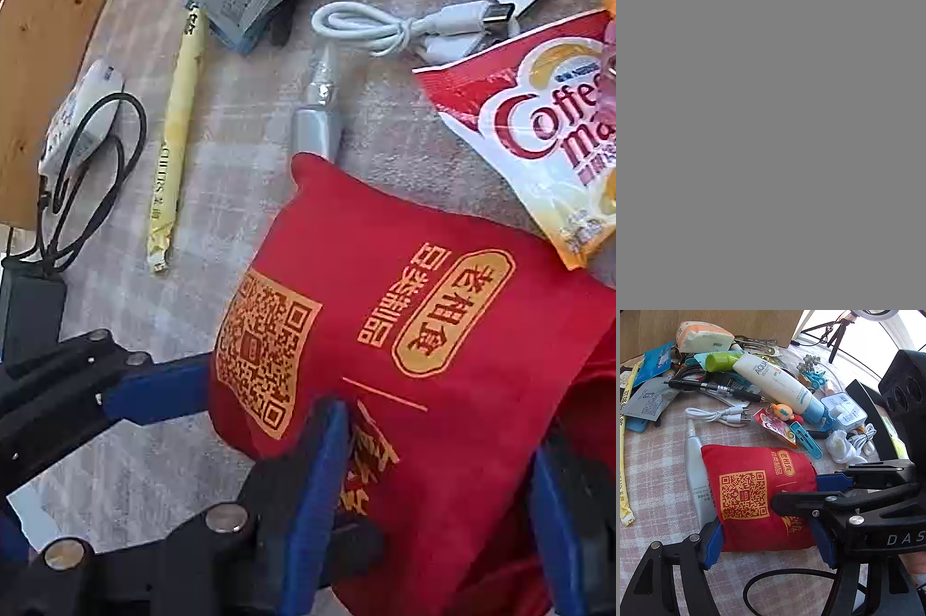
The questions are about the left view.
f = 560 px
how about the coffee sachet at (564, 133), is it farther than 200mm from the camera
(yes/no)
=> no
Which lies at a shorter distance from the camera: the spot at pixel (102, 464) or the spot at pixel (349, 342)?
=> the spot at pixel (349, 342)
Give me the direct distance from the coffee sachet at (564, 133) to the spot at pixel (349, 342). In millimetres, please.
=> 64mm
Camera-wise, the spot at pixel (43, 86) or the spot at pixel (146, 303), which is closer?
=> the spot at pixel (146, 303)
